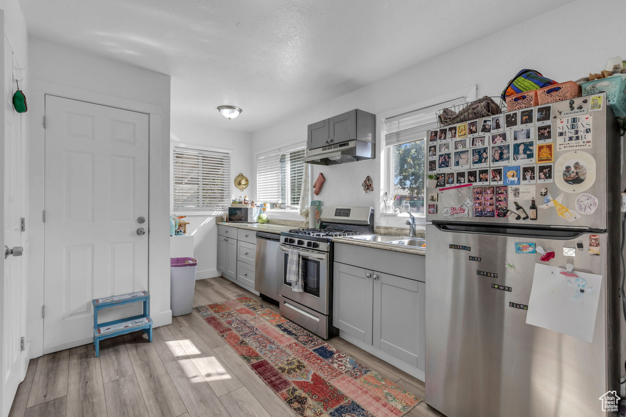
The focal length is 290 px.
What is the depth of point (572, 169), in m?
1.28
